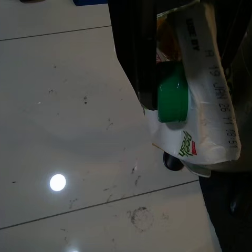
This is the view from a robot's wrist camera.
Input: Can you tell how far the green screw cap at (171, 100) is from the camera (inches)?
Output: 3.3 in from the camera.
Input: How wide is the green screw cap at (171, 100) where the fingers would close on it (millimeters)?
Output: About 12 mm across.
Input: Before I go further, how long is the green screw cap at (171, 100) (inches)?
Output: I'd say 1.0 in.
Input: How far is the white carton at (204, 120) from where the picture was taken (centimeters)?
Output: Somewhere near 8.5 cm.
